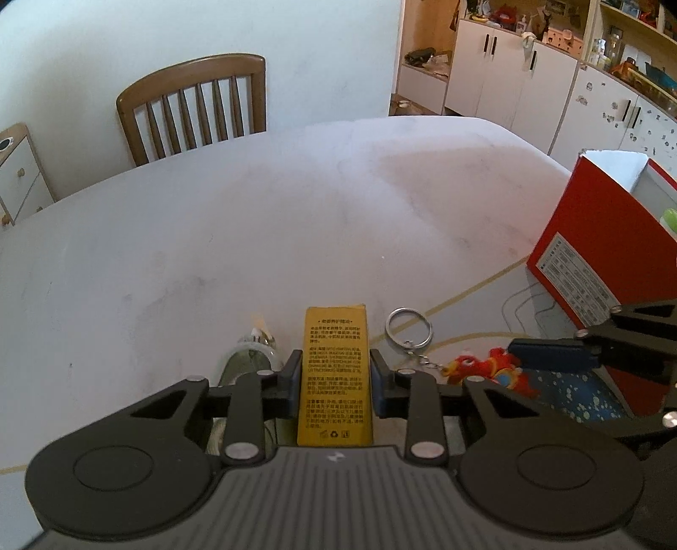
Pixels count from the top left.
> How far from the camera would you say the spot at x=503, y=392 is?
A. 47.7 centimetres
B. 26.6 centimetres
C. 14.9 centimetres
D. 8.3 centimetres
D
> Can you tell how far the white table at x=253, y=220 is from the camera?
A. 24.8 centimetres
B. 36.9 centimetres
A
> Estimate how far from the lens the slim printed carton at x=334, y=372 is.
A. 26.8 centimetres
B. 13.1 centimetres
B
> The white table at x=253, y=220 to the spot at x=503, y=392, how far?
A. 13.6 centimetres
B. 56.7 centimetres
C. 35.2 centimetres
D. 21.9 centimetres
D
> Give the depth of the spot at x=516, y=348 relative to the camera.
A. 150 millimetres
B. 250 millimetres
A
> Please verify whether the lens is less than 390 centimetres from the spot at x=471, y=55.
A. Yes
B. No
A
